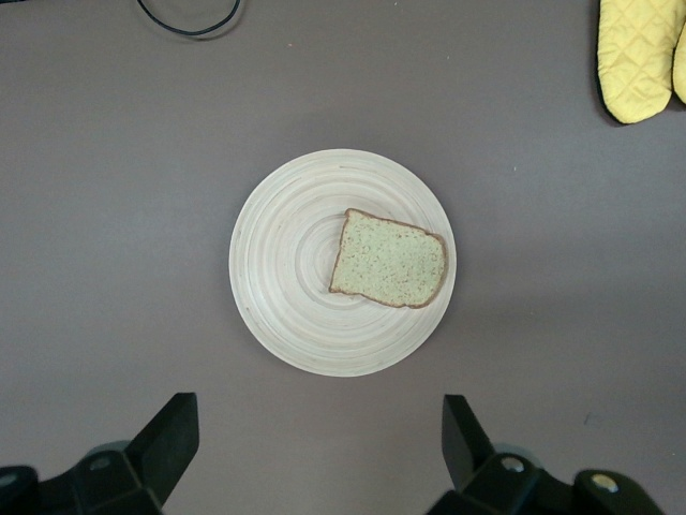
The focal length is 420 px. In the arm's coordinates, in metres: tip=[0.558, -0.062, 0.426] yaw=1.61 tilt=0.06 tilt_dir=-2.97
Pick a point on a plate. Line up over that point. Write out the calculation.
Plate: pixel (284, 268)
Where the gripper would land: (342, 297)
Gap right in the picture ≈ -0.078 m
Gap up in the picture ≈ 0.042 m
Picture right, in the arm's axes = (cos(yaw), sin(yaw)) = (cos(1.61), sin(1.61)) = (-0.039, 0.999)
Picture up, in the arm's axes = (-sin(yaw), cos(yaw)) = (-0.999, -0.039)
Move = gap right · picture right + gap up · picture up = -0.078 · (-0.039, 0.999) + 0.042 · (-0.999, -0.039) = (-0.039, -0.080) m
Goal = tip + move = (0.558, -0.062) + (-0.039, -0.080) = (0.519, -0.142) m
Distance to move = √((-0.039)² + (-0.080)²) = 0.089 m
Already lined up (within 0.02 m)? 0.089 ≥ 0.02, so no
